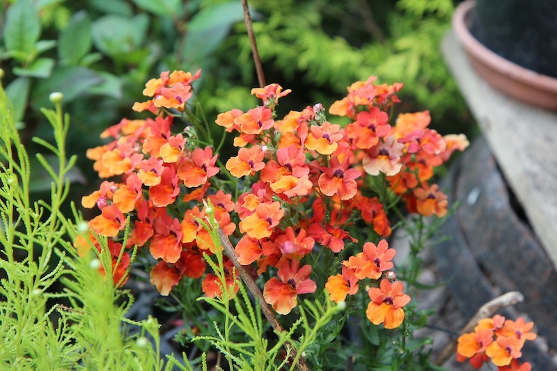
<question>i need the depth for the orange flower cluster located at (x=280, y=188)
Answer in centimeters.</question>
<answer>37.8 cm</answer>
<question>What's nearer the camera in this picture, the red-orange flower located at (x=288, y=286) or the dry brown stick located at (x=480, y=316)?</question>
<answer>the red-orange flower</answer>
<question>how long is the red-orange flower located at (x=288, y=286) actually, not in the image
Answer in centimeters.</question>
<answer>2.3 cm</answer>
